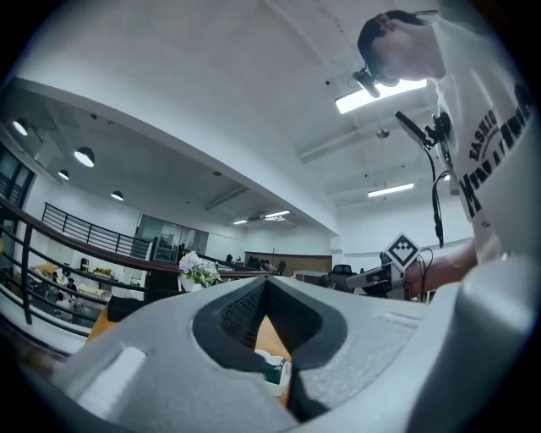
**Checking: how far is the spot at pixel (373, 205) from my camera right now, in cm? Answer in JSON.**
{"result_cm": 382.1}

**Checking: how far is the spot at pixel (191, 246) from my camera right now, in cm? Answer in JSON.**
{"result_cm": 594.3}

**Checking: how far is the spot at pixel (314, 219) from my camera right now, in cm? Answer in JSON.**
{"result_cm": 288.7}

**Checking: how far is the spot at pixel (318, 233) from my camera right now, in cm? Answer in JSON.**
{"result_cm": 506.0}

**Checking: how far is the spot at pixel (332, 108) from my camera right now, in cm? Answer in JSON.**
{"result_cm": 177.6}

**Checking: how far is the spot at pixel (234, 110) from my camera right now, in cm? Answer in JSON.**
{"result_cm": 163.3}

